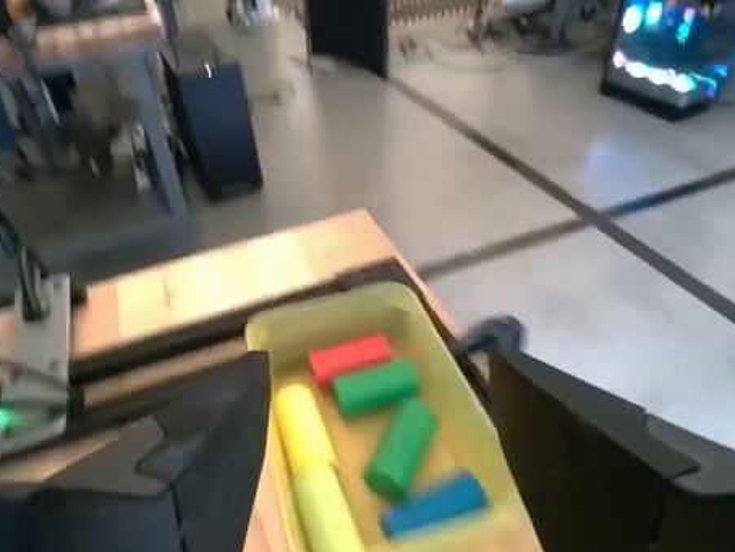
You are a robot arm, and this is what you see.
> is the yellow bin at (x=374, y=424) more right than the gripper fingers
Yes.
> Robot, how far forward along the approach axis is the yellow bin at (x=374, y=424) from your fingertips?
22.0 centimeters.
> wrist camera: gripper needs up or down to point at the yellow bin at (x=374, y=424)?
Down.
